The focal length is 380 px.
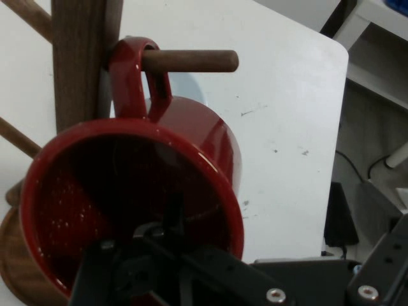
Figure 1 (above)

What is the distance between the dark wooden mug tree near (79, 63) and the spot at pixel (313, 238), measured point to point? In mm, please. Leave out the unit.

394

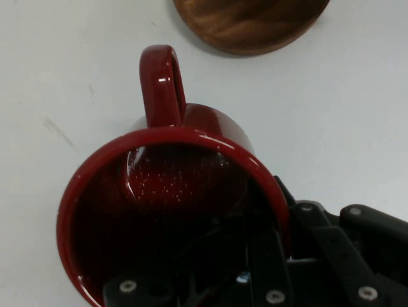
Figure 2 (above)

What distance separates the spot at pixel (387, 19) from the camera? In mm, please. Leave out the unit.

337

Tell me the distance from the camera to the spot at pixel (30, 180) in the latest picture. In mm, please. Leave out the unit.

354

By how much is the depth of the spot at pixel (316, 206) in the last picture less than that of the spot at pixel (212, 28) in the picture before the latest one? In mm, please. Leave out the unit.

486

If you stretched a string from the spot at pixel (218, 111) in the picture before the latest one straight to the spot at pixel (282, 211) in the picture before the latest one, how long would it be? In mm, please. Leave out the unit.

165

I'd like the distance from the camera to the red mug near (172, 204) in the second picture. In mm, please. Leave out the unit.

212

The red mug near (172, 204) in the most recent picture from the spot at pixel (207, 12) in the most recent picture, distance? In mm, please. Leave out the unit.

198

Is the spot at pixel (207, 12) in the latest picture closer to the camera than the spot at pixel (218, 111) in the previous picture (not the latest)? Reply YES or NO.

YES

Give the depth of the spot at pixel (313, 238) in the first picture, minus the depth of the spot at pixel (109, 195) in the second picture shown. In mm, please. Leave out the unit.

290

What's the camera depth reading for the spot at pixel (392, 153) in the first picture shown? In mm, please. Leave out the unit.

1391

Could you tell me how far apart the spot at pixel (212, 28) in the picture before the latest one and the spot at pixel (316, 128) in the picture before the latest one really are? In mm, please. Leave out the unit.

234

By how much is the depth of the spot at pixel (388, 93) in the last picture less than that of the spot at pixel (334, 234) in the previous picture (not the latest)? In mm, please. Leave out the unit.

809

